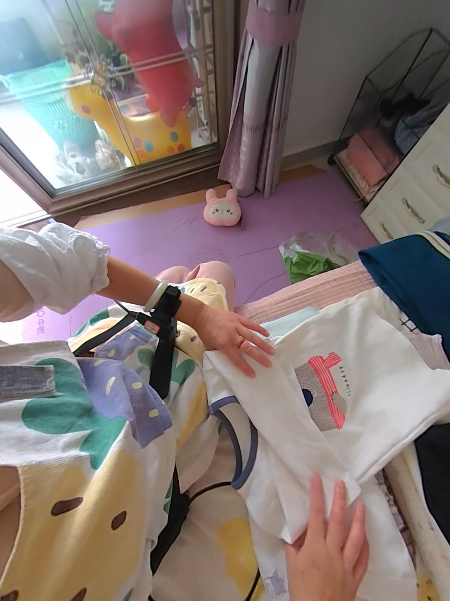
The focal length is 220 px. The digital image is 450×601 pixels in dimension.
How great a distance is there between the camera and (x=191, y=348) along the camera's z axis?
0.430 metres

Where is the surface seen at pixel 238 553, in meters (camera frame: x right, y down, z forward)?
(0.022, 0.405, 0.357)

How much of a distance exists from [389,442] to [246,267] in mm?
895

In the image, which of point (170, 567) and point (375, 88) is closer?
point (170, 567)

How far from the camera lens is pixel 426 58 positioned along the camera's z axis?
0.960 meters

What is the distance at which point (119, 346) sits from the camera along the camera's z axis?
1.279 feet

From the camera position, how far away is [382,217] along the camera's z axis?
110.3cm

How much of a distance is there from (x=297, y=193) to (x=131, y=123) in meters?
0.939

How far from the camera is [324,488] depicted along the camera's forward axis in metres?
0.351

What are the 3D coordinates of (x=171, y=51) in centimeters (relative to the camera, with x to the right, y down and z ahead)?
(-21.2, -99.2, 88.7)

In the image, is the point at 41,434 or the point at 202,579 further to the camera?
the point at 202,579

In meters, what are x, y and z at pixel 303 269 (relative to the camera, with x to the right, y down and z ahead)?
(0.377, -0.151, 1.070)

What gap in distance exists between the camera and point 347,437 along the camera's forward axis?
0.380 m

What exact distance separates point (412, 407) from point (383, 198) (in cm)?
108.8

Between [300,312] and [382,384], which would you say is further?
[300,312]

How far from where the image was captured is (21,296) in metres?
0.242

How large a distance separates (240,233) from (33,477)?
1174 mm

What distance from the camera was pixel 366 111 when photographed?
46.08 inches

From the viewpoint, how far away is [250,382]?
1.305 feet

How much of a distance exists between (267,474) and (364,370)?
0.258 m

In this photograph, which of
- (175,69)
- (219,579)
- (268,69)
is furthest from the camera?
(175,69)

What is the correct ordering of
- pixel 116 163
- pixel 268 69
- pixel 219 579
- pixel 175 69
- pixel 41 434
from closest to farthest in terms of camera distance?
pixel 41 434 < pixel 219 579 < pixel 268 69 < pixel 175 69 < pixel 116 163

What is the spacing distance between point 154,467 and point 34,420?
5.68 inches
